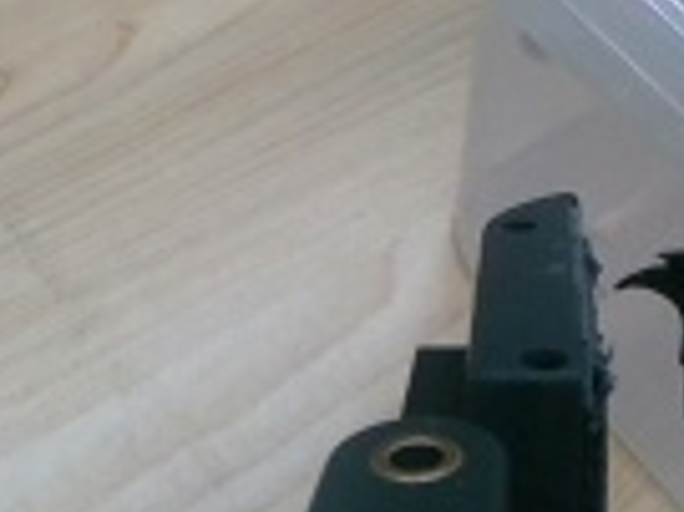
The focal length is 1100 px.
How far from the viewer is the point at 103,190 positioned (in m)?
0.275

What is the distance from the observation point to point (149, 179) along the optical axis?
27.7 centimetres

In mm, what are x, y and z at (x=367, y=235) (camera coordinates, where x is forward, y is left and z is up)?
(268, -7, 5)

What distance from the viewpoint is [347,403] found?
24.3cm

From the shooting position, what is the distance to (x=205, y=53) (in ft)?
0.988

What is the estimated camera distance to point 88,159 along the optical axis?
0.920ft

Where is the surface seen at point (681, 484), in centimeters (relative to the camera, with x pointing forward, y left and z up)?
(22.9, -7.4, -5.0)

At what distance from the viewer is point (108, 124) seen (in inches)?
11.29

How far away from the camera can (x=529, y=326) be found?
8.8cm

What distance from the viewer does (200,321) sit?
0.837 feet

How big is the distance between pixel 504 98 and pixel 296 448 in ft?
0.280

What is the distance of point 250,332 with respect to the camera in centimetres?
25.4

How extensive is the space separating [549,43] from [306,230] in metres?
0.103

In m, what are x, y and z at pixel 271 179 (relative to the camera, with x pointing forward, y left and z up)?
(0.278, 0.016, 0.018)
